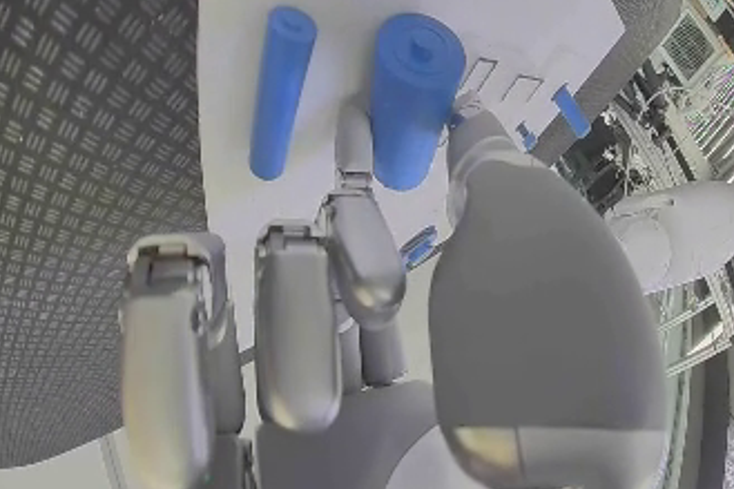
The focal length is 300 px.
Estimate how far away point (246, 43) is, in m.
0.078
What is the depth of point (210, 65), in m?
0.075
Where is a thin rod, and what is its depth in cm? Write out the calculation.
Position in the image: (277, 88)
Edges: (265, 180), (295, 10)
Size in pixels = √((295 - 265)² + (180 - 10)²) = 173 px
True size ≈ 4.8 cm
Depth = focal length × true size / size in pixels = 300 × 4.8 / 173 = 8.3 cm
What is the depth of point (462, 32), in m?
0.131
